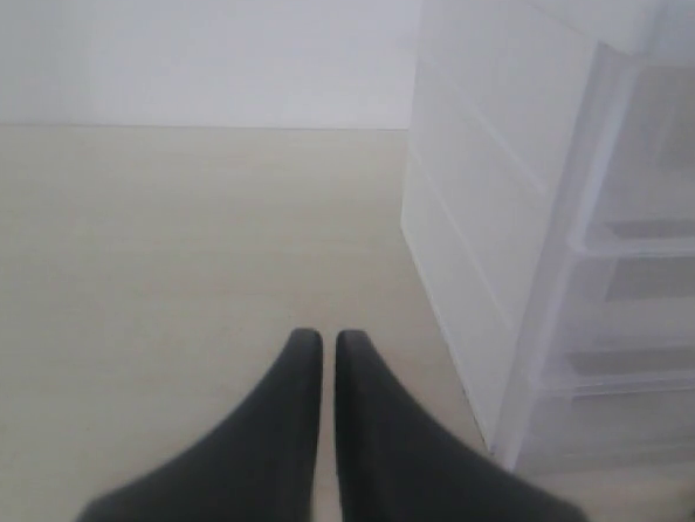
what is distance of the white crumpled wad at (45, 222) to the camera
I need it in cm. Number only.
no white crumpled wad in view
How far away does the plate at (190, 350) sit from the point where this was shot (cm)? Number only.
no plate in view
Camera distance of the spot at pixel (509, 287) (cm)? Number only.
25.8
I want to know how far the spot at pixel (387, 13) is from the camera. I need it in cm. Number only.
58.8
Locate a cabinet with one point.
(480, 217)
